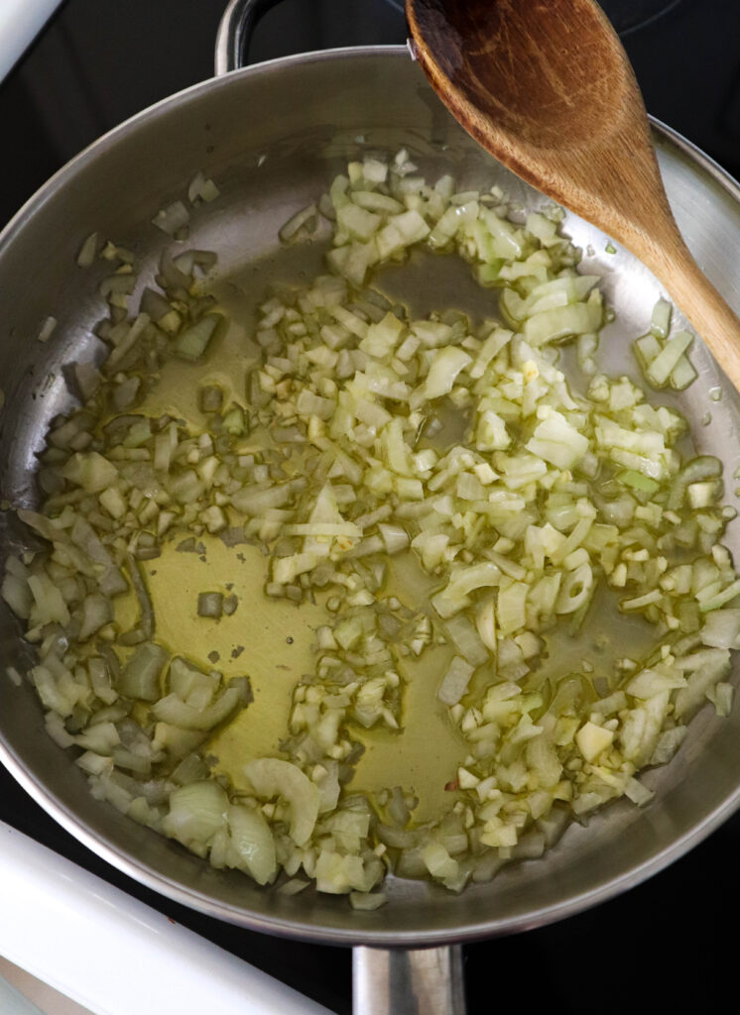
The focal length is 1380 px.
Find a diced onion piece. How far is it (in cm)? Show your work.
Position in the image: (289, 791)
Endpoints: (259, 758), (313, 826)
Apparent span = sqrt((313 - 259)**2 + (826 - 758)**2) = 87 px
Physical span ~ 2.8 cm
Distance from the camera = focal length * physical span / apparent span = 1380 * 2.8 / 87 = 44.4 cm
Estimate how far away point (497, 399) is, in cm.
49.5
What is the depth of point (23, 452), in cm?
49.8
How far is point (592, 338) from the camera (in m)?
0.512
